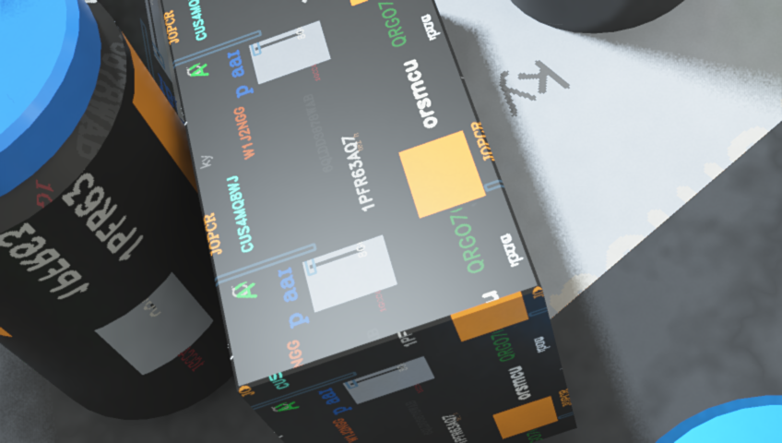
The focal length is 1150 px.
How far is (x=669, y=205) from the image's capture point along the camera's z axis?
0.350m

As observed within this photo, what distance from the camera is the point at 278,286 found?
0.852 ft

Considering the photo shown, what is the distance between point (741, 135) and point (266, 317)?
17.5cm

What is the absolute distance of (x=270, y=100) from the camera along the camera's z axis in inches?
11.27

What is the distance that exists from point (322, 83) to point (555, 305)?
0.105 m

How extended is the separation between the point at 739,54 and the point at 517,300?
16.5 cm

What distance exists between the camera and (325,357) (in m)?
0.248

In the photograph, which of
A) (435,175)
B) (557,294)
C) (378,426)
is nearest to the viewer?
(435,175)

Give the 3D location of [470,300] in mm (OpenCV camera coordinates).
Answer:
(17, 17, 247)

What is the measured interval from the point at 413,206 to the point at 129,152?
2.65 inches

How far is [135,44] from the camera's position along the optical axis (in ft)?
1.245

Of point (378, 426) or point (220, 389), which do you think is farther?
point (220, 389)

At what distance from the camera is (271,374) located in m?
0.249

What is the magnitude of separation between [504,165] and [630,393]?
86mm

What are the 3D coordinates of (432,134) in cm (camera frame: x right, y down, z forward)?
(1.0, -2.0, 27.0)

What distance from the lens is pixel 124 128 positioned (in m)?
0.265

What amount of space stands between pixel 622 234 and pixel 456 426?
0.088m

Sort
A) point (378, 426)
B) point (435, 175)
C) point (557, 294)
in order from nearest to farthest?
point (435, 175)
point (378, 426)
point (557, 294)

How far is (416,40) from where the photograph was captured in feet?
0.936

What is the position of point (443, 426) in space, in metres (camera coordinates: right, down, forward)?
(0.013, 0.053, 0.296)

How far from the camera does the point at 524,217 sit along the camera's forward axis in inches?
14.12

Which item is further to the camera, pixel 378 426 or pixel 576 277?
pixel 576 277
